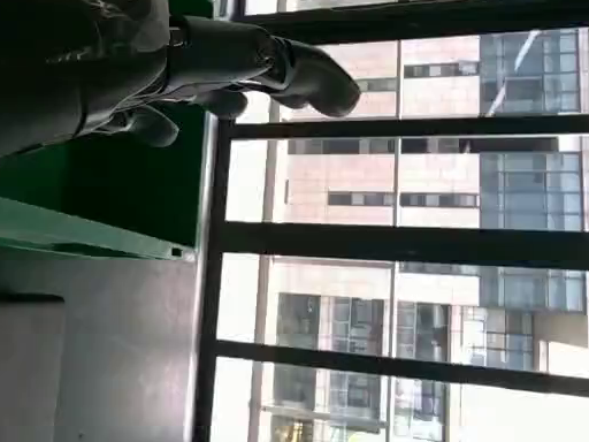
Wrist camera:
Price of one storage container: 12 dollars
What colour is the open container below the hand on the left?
Green.
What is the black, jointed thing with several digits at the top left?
It is a robotic hand.
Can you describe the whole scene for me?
A mechanical hand reaches in from the upper left, above a coloured open container and a plain grey surface. To the right, a window with dark bars looks out on a pale building with many panes of glass. Bright daylight comes in from outside.
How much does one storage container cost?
One storage container costs 12 dollars.
Between the spot at x=396, y=332 and the spot seen at x=86, y=195, which is at greater depth? Tell me briefly.
The farther one is the spot at x=396, y=332.
